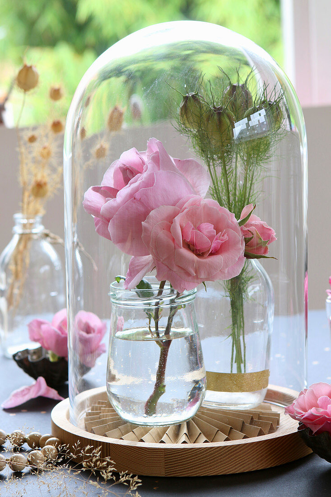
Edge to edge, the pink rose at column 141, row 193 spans 83 millimetres.
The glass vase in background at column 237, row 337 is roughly 54 millimetres across.
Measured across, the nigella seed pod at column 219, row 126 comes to 23 millimetres.
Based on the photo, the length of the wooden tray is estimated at 185 millimetres.
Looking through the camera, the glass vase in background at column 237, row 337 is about 683 millimetres away.
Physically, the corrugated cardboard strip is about 144 millimetres in length.
